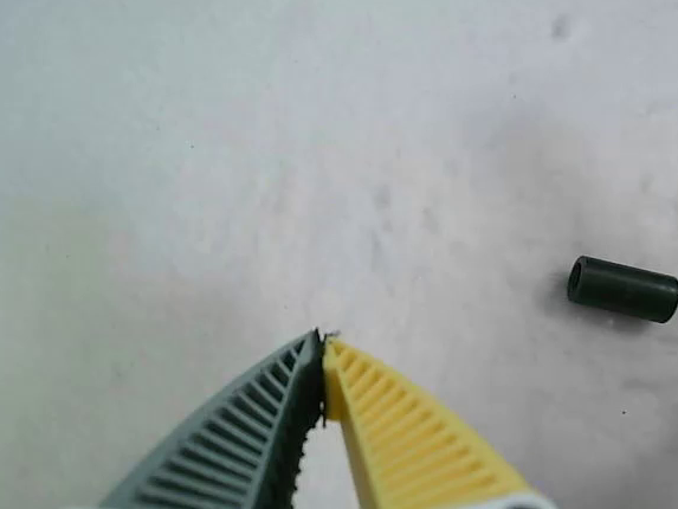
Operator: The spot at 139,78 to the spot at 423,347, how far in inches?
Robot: 8.0 inches
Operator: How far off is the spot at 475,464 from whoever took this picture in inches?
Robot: 3.6 inches
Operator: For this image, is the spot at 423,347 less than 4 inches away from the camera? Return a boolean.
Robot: false
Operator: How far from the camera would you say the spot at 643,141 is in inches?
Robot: 8.9 inches
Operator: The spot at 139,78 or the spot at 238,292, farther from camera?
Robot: the spot at 139,78
